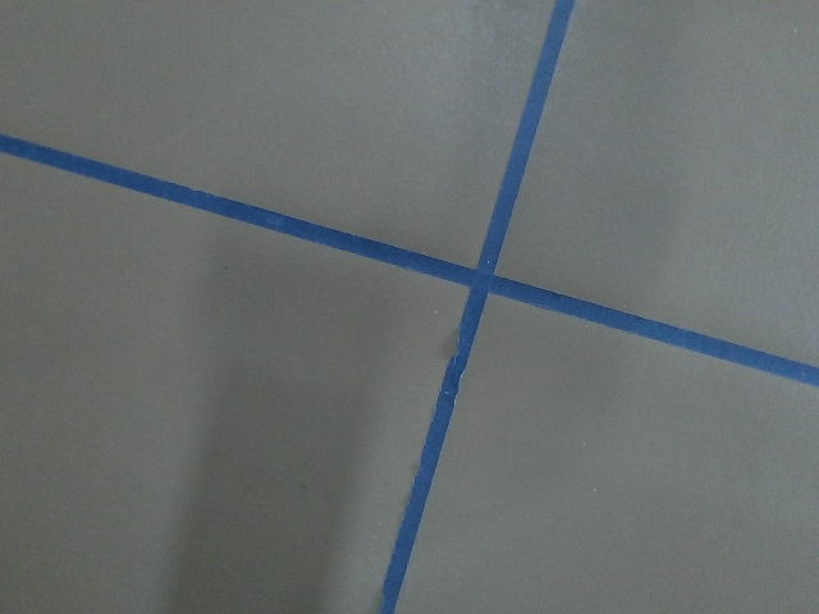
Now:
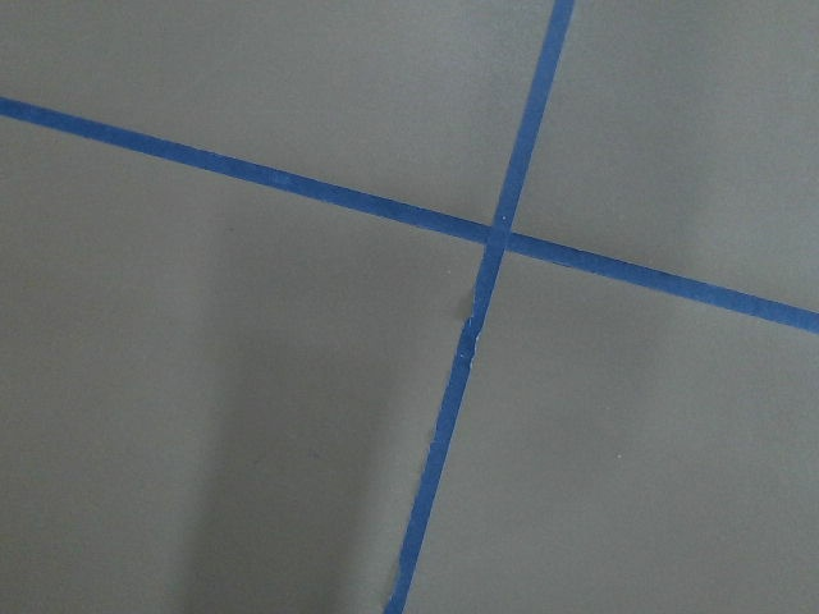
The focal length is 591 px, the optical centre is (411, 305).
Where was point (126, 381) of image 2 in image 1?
[119, 413]
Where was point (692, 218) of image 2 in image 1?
[665, 265]
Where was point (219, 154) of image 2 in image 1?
[216, 195]
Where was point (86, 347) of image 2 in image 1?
[81, 379]
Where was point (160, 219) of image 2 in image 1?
[157, 256]
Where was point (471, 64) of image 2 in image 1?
[459, 116]
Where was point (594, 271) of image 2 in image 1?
[572, 314]
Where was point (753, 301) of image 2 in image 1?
[720, 345]
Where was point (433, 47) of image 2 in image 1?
[423, 99]
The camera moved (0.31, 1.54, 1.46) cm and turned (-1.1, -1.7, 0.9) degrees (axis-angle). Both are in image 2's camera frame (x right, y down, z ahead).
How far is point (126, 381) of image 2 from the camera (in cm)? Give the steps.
Match in image 1: (119, 413)
Lens distortion: small
Without the rotation = (119, 413) rotated by (1.1, 1.7, -0.9) degrees = (143, 404)
Shift in y = 404 - 381 = 23 px
Pixels from centre = 404 - 305 = 99 px
Depth = (focal length · move down - pixels from centre · move ahead) / shift = (591 · 1.54 - 99 · 1.46) / 23 = (910.14 - 144.54) / 23 = 765.6 / 23 = 33.3 cm
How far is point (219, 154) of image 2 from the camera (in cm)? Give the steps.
Match in image 1: (216, 195)
Lens distortion: small
Without the rotation = (216, 195) rotated by (1.1, 1.7, -0.9) degrees = (233, 187)
Shift in y = 187 - 154 = 33 px
Pixels from centre = 187 - 305 = -118 px
Depth = (focal length · move down - pixels from centre · move ahead) / shift = (591 · 1.54 - (-118) · 1.46) / 33 = (910.14 - (-172.28)) / 33 = 1082.42 / 33 = 32.8 cm
